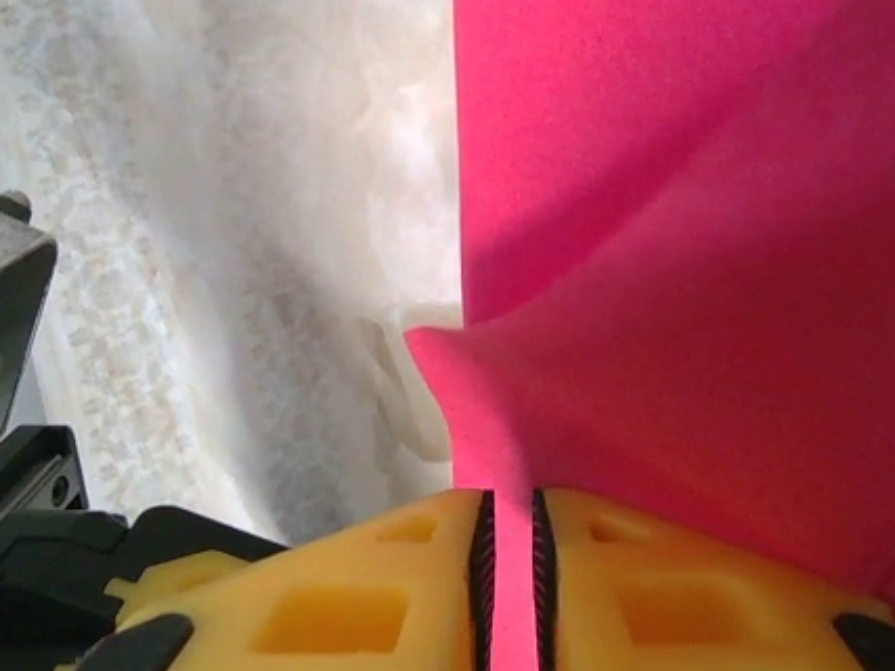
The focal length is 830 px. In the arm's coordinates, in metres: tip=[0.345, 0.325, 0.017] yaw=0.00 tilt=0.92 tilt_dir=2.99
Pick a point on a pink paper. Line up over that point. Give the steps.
Pink paper: pixel (820, 7)
Where the gripper would land: (541, 515)
Gap right in the image ≈ 0.028 m
Gap up in the image ≈ 0.059 m
Image right, in the arm's axes = (cos(yaw), sin(yaw)) = (cos(0.00), sin(0.00)) = (1.000, 0.000)
Image up, in the arm's axes = (-sin(yaw), cos(yaw)) = (0.000, 1.000)
Move = gap right * image right + gap up * image up = 0.028 * (1.000, 0.000) + 0.059 * (0.000, 1.000) = (0.028, 0.059) m
Goal = tip + move = (0.345, 0.325) + (0.028, 0.059) = (0.373, 0.384) m
Length of the move = sqrt(0.028^2 + 0.059^2) = 0.065 m
Lined up already (within 0.02 m)? 0.065 >= 0.02, so no
